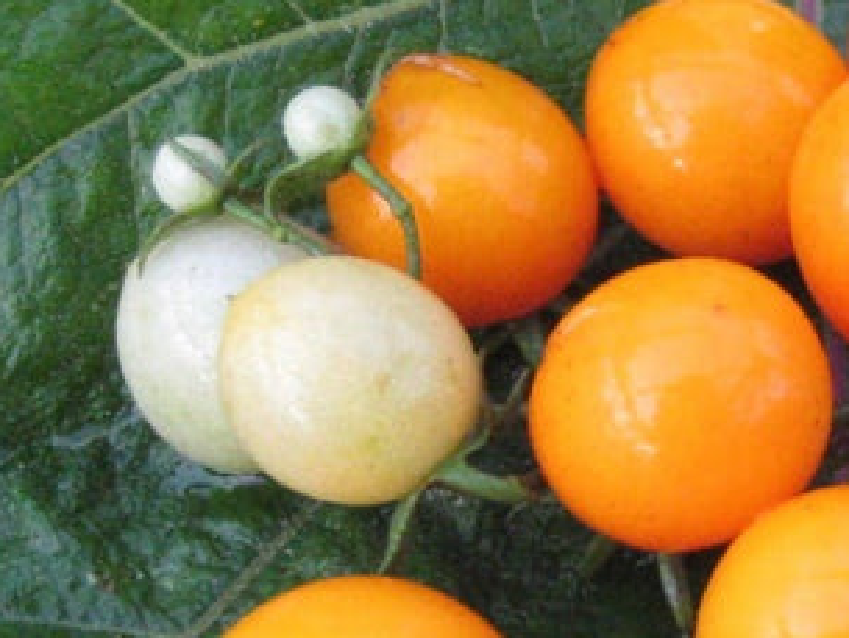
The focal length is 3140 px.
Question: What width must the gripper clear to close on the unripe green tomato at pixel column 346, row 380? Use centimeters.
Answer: 2.2 cm

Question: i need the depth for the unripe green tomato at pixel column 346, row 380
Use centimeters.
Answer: 25.8 cm

